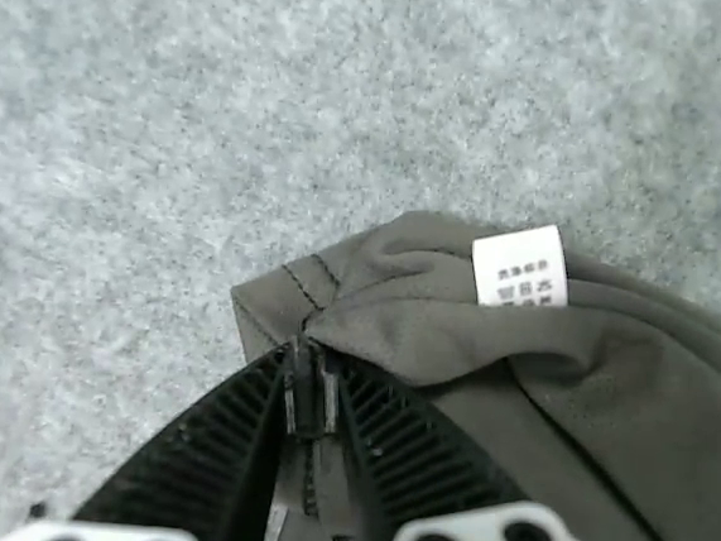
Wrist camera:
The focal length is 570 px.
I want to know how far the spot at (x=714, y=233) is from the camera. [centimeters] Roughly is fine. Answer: 13 cm
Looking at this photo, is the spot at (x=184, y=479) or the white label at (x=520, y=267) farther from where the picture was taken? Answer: The white label at (x=520, y=267)
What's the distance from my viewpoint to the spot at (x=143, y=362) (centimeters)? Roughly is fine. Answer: 13 cm
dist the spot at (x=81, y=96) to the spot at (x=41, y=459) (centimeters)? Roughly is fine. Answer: 8 cm
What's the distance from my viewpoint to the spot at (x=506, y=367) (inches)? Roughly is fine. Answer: 5 in
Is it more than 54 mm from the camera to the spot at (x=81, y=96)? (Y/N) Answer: Y
